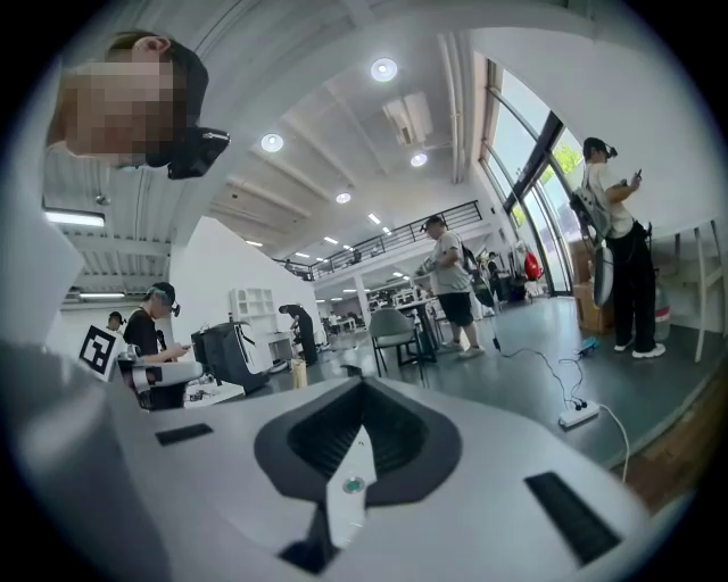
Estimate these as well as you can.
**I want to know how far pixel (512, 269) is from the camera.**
364.7 cm.

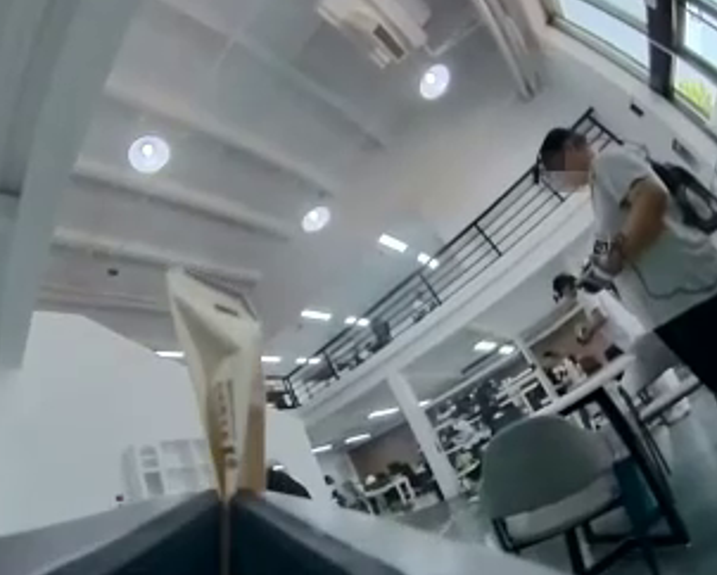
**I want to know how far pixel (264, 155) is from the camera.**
598.8 cm.

